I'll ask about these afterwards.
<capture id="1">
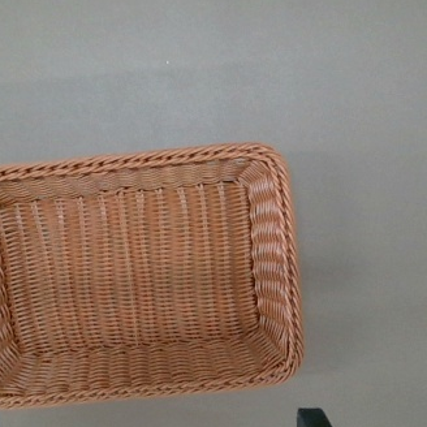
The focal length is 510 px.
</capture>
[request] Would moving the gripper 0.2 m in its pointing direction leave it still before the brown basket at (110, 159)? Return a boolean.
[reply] true
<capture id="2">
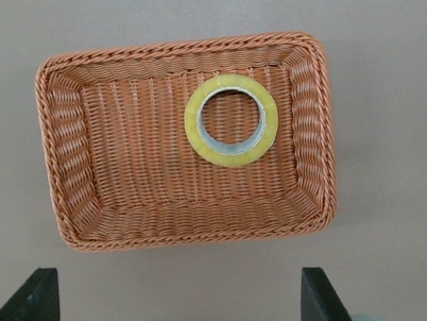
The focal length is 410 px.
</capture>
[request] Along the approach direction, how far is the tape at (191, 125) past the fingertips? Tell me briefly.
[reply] About 0.331 m.
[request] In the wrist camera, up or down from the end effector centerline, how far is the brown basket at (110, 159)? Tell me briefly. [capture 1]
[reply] Target offset 0.101 m up.
